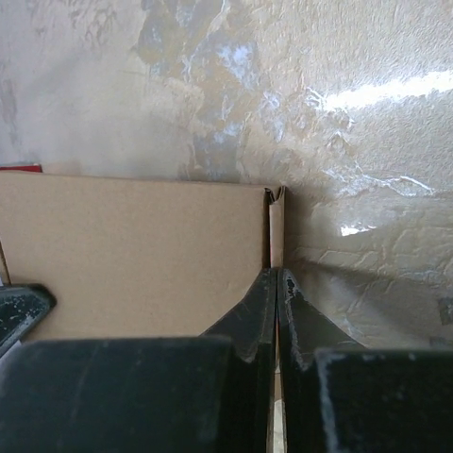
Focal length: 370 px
The distance separating the cardboard near (x=138, y=259) from the fingertips is 6.4 cm.
